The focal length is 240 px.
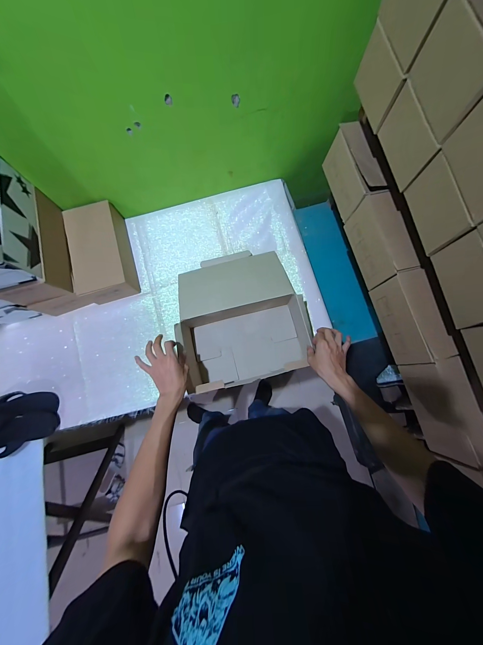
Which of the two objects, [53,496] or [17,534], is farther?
[53,496]

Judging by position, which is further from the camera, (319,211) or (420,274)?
(319,211)

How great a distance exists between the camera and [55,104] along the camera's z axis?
48.9 centimetres

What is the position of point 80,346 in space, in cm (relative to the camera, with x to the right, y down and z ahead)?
(-50.9, 7.7, 74.4)

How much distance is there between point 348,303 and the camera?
861 millimetres

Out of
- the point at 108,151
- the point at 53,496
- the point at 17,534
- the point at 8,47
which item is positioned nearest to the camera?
the point at 8,47

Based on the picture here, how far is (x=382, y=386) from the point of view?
77.1cm

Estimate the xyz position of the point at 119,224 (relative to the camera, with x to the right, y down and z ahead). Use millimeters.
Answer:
(-378, -303, 729)

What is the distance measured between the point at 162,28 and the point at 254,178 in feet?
1.421

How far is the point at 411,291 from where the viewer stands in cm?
49.7

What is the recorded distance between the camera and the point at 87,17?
379 millimetres

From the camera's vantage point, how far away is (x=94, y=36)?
402 millimetres

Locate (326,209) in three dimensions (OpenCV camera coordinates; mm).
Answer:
(325, -433, 903)

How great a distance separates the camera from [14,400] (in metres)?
0.702

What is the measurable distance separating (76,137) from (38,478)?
3.028ft

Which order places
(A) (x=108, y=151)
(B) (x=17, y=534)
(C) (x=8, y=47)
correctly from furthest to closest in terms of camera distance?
1. (B) (x=17, y=534)
2. (A) (x=108, y=151)
3. (C) (x=8, y=47)

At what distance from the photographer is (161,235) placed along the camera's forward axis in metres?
0.796

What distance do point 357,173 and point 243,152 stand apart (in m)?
0.330

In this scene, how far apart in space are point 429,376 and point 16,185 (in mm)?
1024

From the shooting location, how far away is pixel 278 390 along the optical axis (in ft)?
4.708

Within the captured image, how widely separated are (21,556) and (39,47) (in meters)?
1.239

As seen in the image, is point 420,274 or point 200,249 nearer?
point 420,274

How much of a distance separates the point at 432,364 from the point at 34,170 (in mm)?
1019
